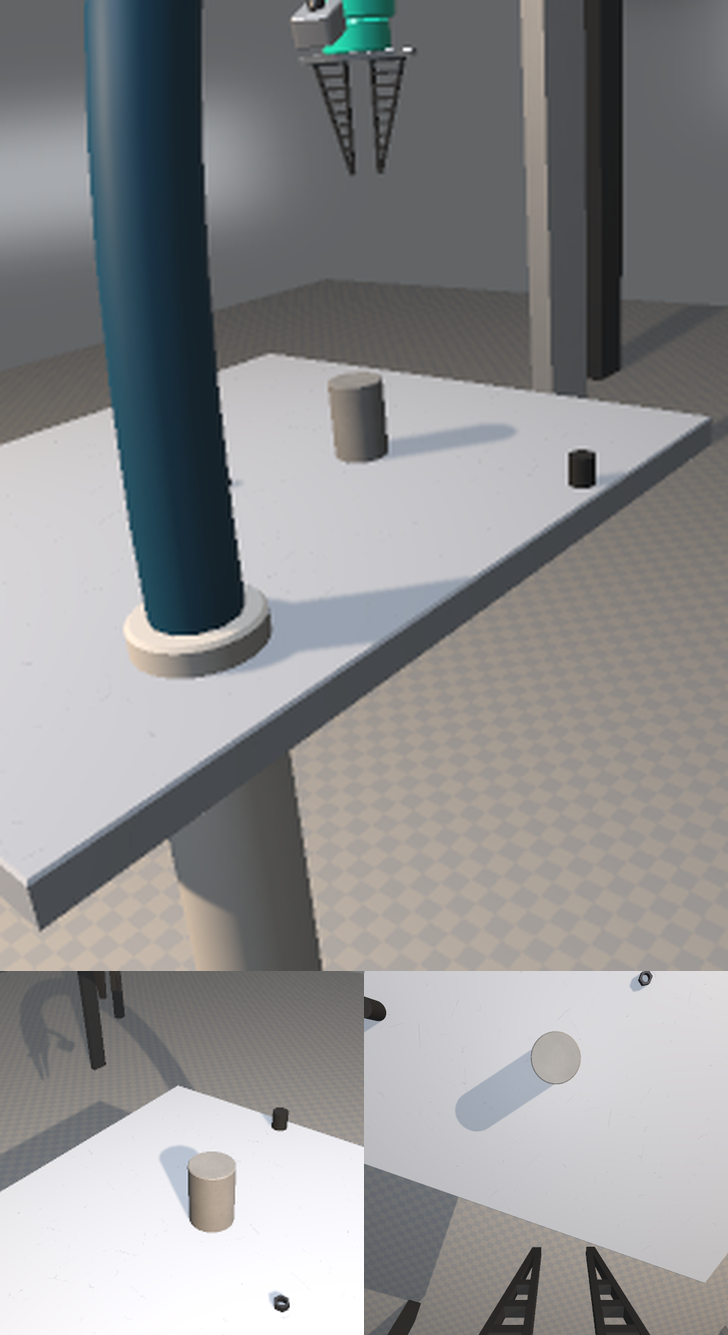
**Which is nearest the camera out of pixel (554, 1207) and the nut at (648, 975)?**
The nut at (648, 975) is nearer.

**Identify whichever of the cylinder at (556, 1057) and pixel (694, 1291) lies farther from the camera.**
I think pixel (694, 1291).

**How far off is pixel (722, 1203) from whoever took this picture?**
39 centimetres.

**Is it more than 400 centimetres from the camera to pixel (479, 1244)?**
no

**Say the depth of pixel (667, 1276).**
Approximately 160 centimetres.

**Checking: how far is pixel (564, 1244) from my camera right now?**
154 centimetres or so.

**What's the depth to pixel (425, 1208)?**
The camera is 149 centimetres from pixel (425, 1208).

